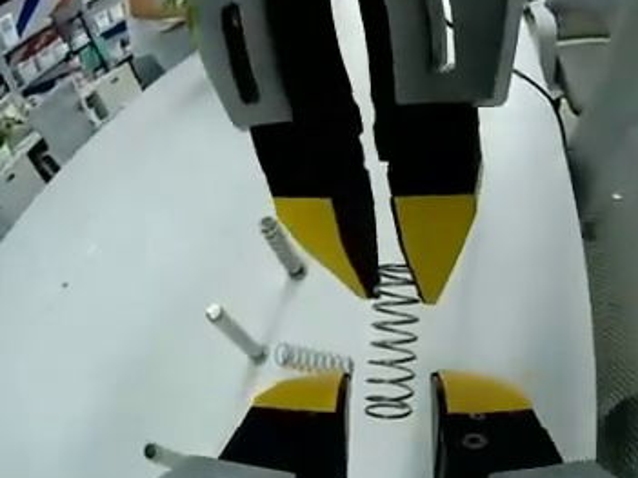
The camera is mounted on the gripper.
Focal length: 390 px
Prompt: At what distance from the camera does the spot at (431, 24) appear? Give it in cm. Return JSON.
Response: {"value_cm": 6.7}

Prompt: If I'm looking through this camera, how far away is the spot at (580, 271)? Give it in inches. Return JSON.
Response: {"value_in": 8.1}

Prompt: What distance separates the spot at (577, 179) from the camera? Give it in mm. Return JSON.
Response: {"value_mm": 266}

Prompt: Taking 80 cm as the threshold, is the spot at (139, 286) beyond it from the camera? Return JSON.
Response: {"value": false}

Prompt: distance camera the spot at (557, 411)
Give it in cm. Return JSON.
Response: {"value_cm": 16.0}

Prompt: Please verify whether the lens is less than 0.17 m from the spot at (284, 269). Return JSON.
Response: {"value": false}

